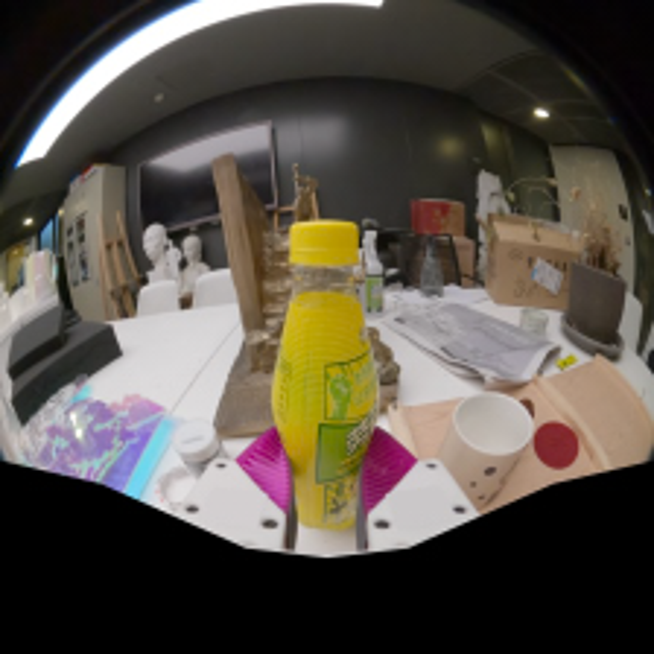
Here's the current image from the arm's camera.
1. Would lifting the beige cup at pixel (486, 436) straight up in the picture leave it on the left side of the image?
no
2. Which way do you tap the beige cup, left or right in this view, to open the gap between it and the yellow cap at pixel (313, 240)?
right
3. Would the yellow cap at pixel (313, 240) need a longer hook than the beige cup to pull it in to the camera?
no
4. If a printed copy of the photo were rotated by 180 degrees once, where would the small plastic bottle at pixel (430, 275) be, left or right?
left
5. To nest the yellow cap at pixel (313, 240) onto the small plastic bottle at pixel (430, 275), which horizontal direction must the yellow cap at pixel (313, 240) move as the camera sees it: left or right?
right
